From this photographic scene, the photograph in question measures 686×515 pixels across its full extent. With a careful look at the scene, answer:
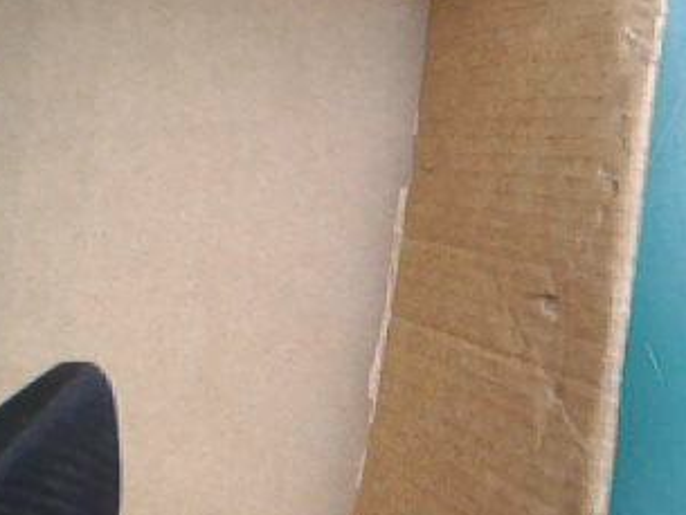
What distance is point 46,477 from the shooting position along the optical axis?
0.106 m

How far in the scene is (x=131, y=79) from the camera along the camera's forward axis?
0.352m

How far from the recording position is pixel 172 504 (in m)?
0.348

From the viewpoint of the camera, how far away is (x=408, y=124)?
32.9 cm

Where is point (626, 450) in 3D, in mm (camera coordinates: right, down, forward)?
(80, 55, 315)

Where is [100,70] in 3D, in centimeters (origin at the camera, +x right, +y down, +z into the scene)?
(-7.6, -5.9, 35.4)

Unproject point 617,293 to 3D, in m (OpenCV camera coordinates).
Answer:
(0.053, 0.007, 0.212)

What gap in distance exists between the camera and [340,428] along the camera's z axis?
1.100 ft

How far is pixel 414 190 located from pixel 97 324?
0.114 metres

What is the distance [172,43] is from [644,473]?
0.626ft

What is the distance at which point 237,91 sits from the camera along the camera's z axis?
0.343 meters

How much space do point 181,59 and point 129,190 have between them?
0.143ft

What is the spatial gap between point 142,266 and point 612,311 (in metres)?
0.180

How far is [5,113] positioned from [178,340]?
93 millimetres

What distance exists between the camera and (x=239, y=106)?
343 millimetres

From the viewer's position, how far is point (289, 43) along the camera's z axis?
338mm

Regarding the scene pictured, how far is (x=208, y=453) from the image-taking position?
13.61 inches

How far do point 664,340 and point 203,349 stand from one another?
5.40 inches
